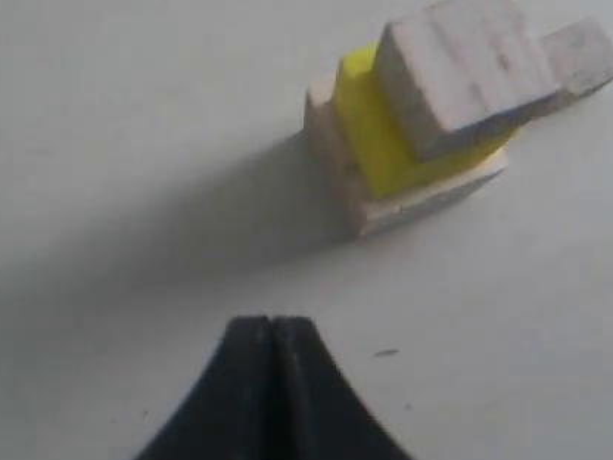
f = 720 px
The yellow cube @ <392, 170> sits 319 mm from the camera.
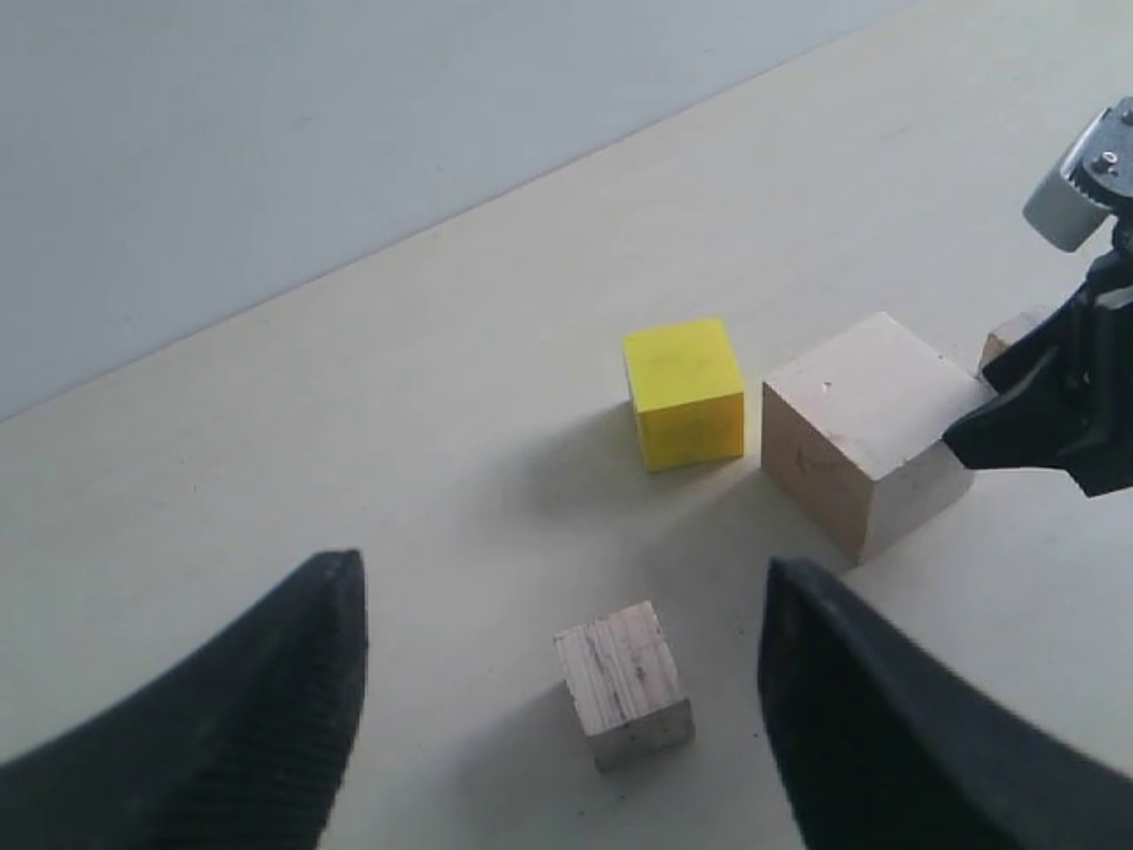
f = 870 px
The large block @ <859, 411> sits 427 mm from the camera.
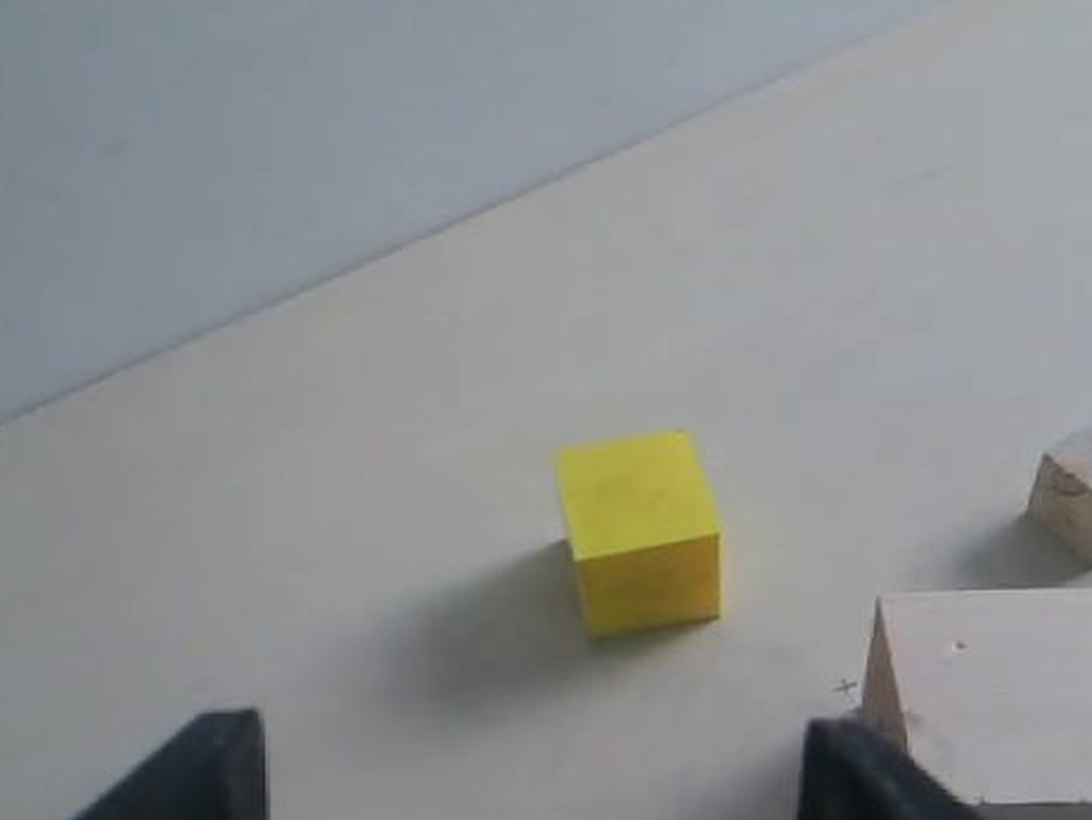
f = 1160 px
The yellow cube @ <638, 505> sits 478 mm from the camera.
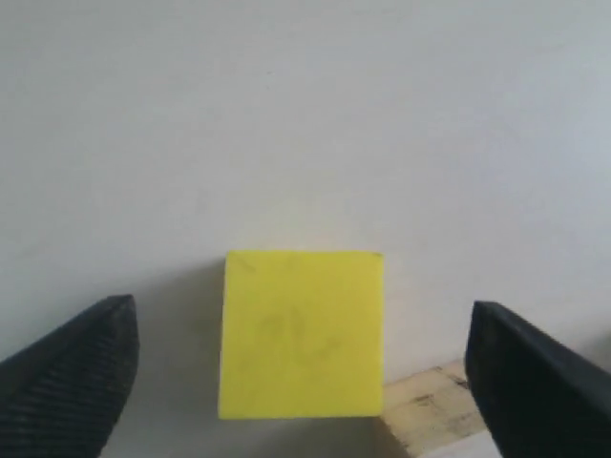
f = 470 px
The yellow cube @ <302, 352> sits 171 mm from the camera.
